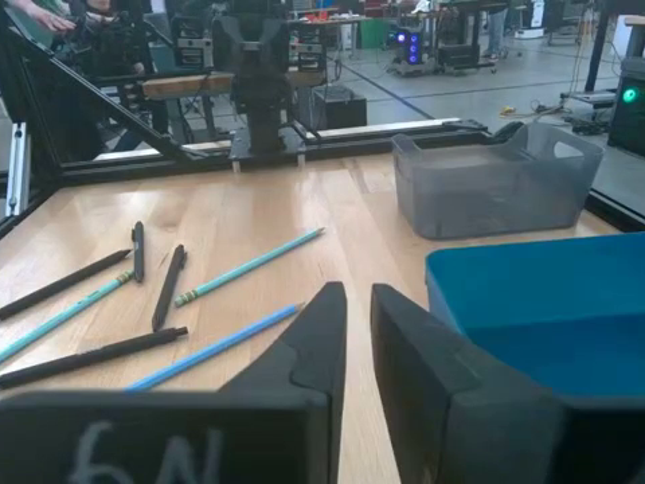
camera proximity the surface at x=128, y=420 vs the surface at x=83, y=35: surface at x=128, y=420
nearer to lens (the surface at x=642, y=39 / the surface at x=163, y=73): surface at x=163, y=73
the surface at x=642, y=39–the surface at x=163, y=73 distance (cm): 367
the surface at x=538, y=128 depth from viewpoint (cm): 55
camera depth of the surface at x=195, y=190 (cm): 66
